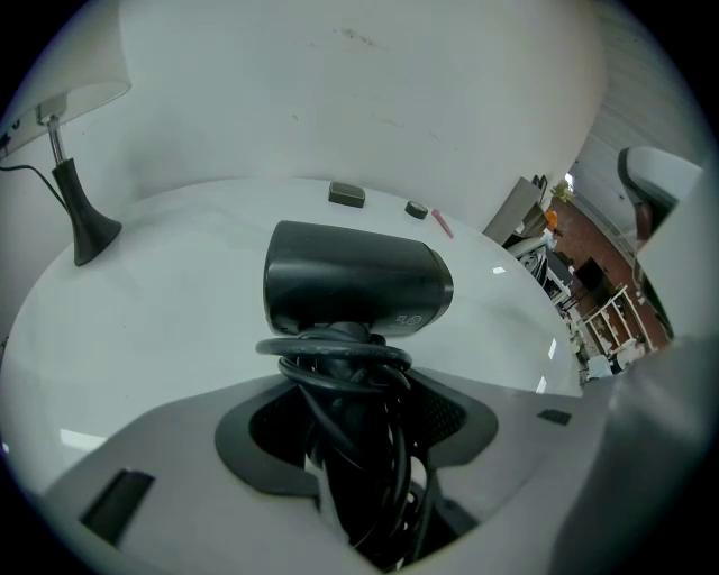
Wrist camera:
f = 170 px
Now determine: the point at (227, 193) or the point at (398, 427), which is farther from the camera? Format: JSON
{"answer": "point at (227, 193)"}
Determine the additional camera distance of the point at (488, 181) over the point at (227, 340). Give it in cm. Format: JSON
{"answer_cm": 41.0}
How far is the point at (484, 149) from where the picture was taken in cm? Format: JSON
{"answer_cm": 40.1}
